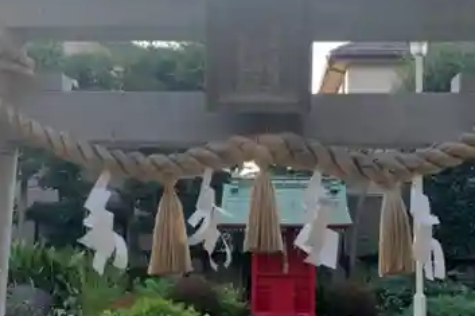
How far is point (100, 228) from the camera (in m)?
2.535
